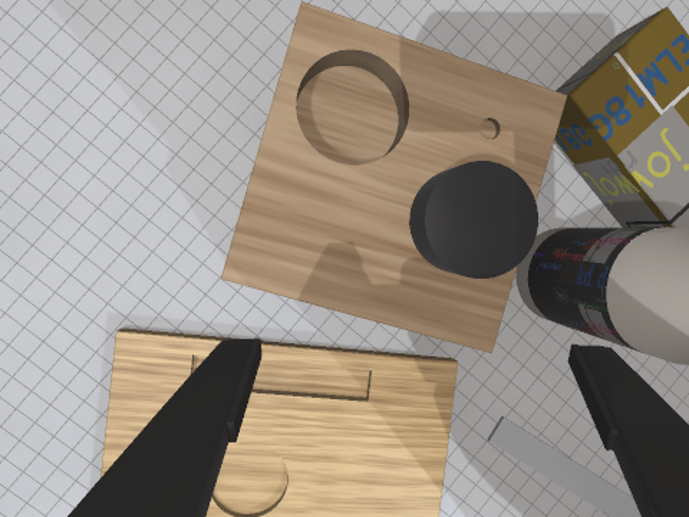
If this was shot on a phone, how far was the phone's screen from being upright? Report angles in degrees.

roughly 84°

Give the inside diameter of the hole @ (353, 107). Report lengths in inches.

roughly 1.8 in

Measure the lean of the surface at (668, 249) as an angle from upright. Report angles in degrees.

roughly 21°

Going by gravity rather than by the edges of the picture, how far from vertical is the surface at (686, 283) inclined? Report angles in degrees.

roughly 21°

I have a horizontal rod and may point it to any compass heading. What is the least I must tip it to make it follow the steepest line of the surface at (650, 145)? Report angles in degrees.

roughly 0°

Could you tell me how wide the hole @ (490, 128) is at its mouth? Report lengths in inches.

roughly 0.3 in

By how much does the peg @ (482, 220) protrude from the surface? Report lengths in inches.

roughly 1.1 in

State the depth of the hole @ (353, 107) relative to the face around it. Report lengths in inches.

roughly 1.0 in

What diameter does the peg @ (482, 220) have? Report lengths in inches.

roughly 1.7 in

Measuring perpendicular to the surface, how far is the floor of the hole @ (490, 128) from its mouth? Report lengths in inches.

roughly 0.2 in

